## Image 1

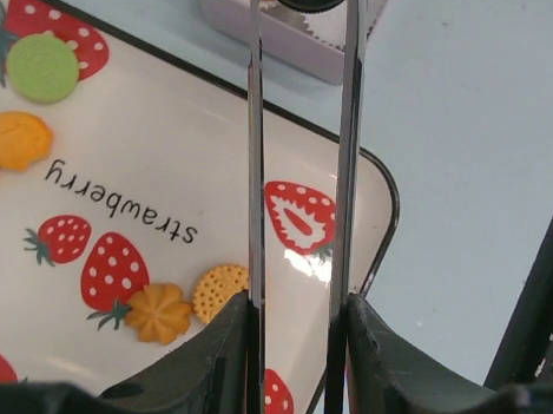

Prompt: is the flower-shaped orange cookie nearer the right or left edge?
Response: left

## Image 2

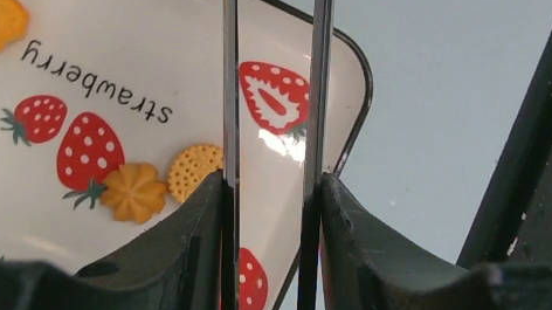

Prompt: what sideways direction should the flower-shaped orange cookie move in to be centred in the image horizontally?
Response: right

